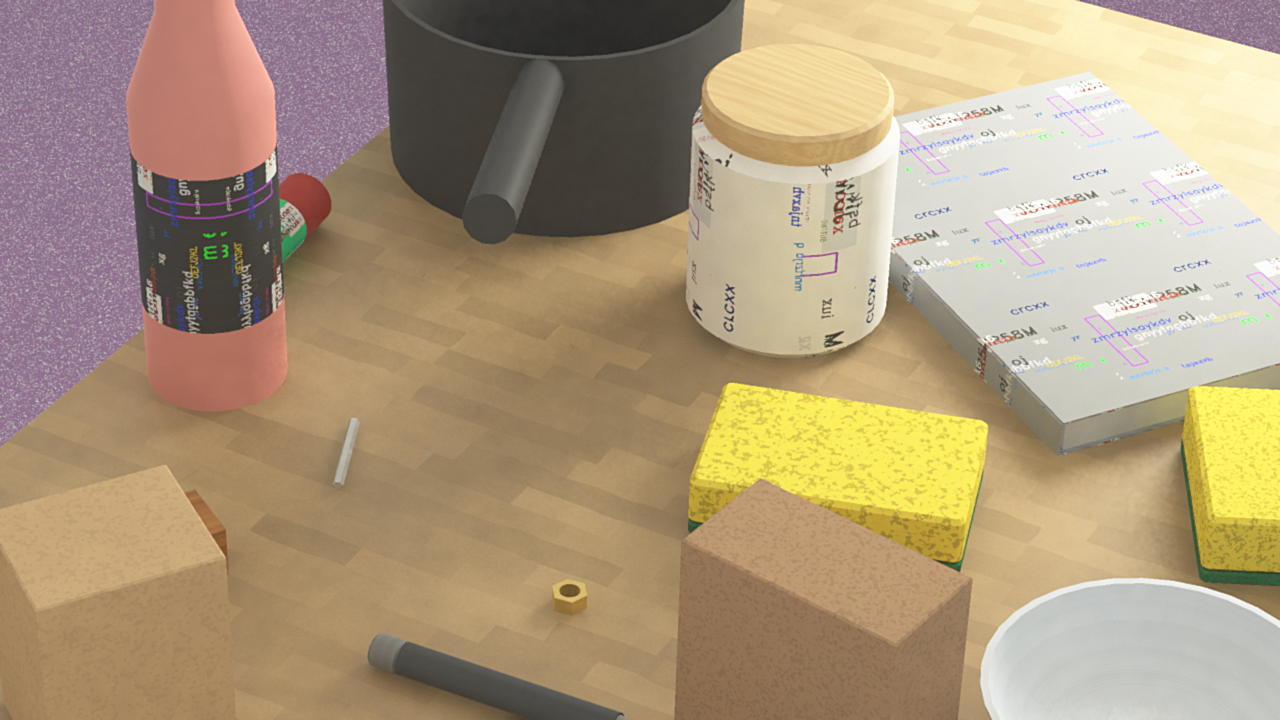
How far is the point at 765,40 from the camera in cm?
164.1

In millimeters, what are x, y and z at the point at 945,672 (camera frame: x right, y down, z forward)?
(109, 112, 1152)

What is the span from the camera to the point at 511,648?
1.243 m

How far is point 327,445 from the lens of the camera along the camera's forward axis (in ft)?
4.423

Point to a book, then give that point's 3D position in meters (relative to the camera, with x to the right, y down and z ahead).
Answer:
(1081, 260), at (0.198, -0.045, 1.447)

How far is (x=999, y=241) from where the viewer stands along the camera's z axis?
4.784 ft

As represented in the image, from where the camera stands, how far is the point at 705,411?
4.509 ft

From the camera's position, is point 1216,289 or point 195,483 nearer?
point 195,483

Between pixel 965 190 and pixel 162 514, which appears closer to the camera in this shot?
pixel 162 514

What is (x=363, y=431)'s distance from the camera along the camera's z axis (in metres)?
1.357

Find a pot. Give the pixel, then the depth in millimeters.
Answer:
[584,103], 1442 millimeters

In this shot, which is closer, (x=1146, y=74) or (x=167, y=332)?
(x=167, y=332)

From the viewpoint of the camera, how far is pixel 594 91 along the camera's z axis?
143.9 cm

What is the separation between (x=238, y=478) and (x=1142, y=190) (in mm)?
452

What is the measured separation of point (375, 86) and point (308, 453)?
191.5 centimetres

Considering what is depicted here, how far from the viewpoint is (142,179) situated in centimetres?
131.2

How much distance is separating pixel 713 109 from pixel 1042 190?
0.207 m

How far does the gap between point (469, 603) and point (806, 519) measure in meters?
0.166

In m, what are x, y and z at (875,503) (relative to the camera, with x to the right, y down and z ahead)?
(0.094, 0.057, 1.278)
